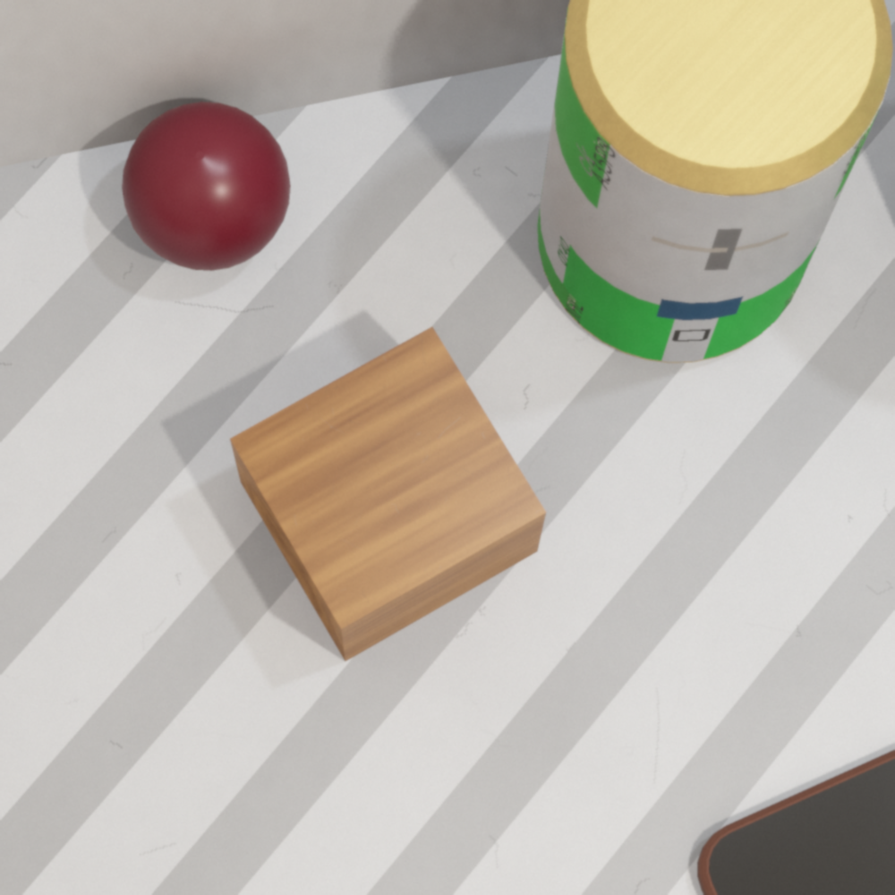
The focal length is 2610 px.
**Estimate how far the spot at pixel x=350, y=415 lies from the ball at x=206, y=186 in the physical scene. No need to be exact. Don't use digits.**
Sixty-four millimetres

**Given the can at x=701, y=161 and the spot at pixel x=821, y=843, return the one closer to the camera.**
The can at x=701, y=161

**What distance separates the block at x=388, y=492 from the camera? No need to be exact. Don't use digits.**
Five hundred eighty millimetres

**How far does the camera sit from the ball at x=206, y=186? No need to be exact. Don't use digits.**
Five hundred ninety-nine millimetres

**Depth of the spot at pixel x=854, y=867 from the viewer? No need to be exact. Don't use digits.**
Five hundred ninety-one millimetres

